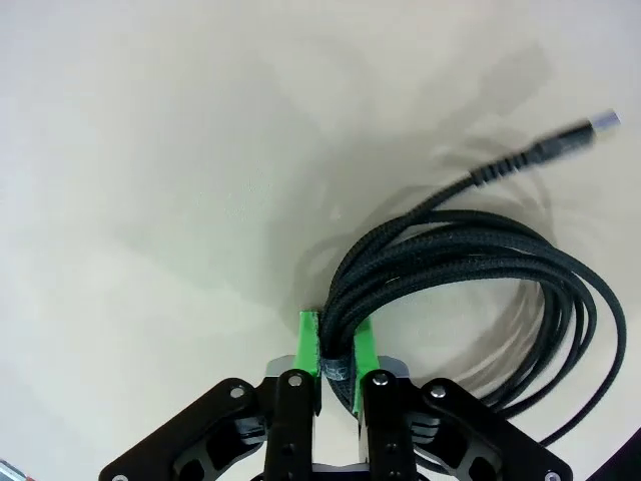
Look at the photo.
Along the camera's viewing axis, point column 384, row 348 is 0.160 m out.
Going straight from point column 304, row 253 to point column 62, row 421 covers 0.242 m.
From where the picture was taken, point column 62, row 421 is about 0.204 m away.
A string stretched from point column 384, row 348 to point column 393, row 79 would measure 0.114 m.
